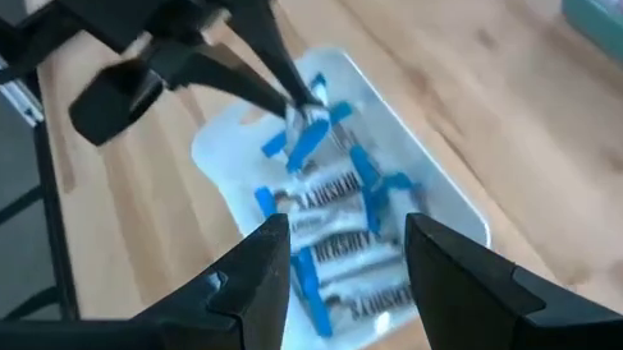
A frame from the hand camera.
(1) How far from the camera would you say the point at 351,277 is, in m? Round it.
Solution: 0.29 m, roughly.
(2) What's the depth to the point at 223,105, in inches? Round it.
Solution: 17 in.
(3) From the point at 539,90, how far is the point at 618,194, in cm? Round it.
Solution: Estimated: 10 cm.
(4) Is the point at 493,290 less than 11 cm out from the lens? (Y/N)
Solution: Y
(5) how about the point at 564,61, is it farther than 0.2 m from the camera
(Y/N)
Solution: Y
